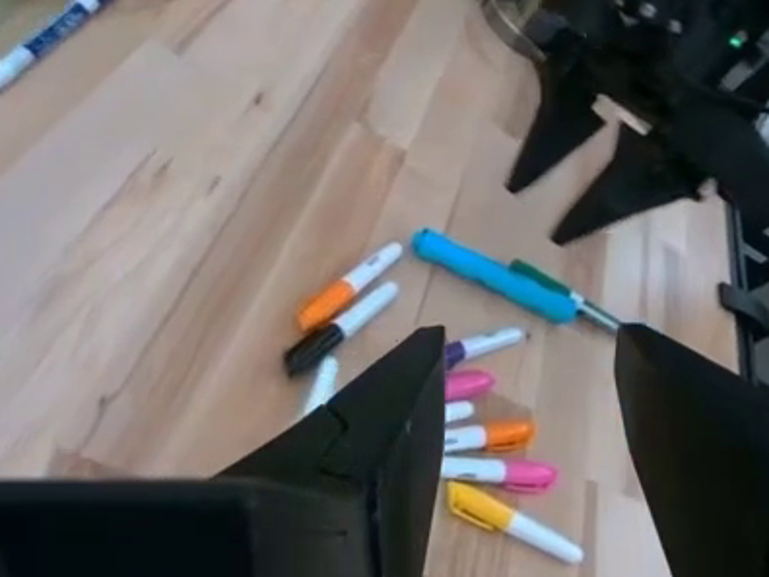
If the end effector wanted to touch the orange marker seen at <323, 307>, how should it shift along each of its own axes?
Left 3.7 in, down 3.6 in, forward 8.3 in.
